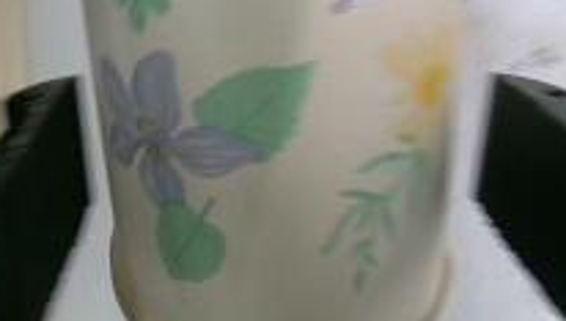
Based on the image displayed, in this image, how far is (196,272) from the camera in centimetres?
8.8

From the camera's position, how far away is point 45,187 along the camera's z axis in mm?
84

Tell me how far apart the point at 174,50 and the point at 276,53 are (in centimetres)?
1.3

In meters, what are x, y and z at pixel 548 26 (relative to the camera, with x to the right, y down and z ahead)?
(0.086, -0.044, 0.201)

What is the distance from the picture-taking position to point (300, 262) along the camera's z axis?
0.279 ft

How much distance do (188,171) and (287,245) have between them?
0.056 ft

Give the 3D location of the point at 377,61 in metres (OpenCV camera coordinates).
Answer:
(0.012, -0.012, 0.076)

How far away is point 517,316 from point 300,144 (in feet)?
0.43

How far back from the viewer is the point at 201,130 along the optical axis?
0.08m

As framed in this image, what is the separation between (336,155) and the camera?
0.08 m

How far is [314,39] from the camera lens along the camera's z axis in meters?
0.07

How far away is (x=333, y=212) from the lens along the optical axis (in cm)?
8.3

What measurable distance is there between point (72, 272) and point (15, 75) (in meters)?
0.06

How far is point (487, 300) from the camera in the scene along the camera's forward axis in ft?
0.59

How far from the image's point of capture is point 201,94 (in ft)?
0.24

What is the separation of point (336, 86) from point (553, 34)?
153mm

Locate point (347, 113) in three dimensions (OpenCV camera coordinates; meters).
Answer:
(0.008, -0.006, 0.077)
